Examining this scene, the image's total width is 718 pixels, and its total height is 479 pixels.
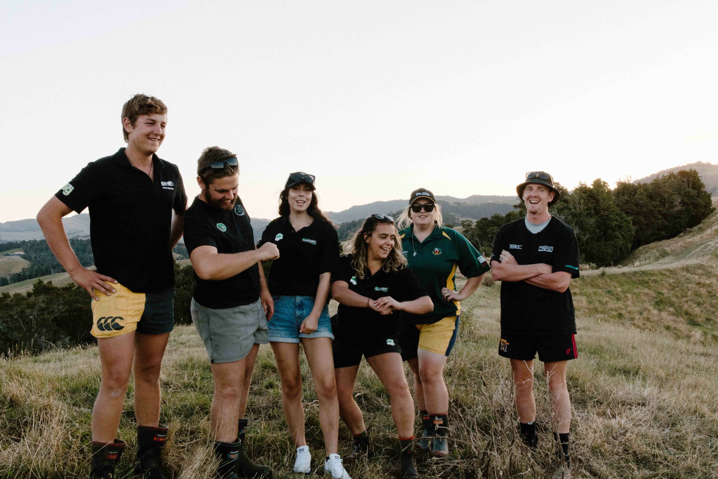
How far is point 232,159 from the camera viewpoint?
3.27m

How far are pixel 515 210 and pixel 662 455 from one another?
50.7 m

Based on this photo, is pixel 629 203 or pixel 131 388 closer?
pixel 131 388

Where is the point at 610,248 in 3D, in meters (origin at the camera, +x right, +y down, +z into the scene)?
(26.38, 0.91, 45.84)

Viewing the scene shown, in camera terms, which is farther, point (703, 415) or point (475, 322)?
point (475, 322)

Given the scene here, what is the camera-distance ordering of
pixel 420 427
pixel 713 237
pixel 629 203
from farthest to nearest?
pixel 629 203 > pixel 713 237 > pixel 420 427

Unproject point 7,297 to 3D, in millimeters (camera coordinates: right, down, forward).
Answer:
(-25951, 4306, 32219)

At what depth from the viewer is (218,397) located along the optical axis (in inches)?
129

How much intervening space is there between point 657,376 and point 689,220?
6161 cm

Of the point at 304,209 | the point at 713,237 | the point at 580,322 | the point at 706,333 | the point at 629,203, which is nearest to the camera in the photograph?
the point at 304,209

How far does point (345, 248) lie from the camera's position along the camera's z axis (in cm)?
416

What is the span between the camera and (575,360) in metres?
7.85

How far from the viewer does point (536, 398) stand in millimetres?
5125

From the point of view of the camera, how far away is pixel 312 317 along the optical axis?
3.57 m

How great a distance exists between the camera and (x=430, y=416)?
4.09 m

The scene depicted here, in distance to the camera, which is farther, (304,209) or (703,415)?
(703,415)

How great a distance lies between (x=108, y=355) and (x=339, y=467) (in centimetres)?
191

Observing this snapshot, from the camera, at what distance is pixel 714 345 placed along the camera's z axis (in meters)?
18.7

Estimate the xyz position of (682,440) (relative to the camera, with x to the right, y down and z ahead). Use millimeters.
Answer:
(3362, 2084, 4535)

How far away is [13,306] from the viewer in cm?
2995

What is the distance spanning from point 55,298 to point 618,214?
5433 centimetres

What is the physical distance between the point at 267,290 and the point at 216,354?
0.66 meters

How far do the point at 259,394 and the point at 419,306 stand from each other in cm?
266
